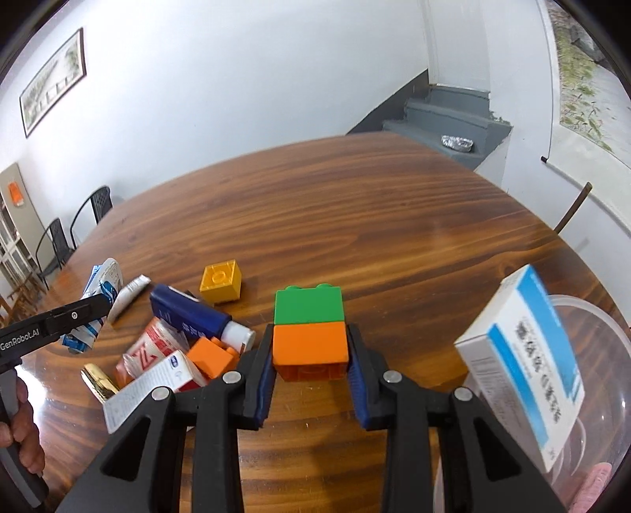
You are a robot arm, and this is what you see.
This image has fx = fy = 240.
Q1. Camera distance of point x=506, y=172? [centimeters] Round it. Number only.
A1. 93

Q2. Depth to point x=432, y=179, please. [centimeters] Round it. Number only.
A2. 34

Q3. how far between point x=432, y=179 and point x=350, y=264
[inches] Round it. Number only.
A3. 10

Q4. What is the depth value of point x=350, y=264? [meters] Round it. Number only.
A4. 0.22

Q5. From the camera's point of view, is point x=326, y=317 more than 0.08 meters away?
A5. yep

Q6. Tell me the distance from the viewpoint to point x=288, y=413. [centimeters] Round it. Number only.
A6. 13

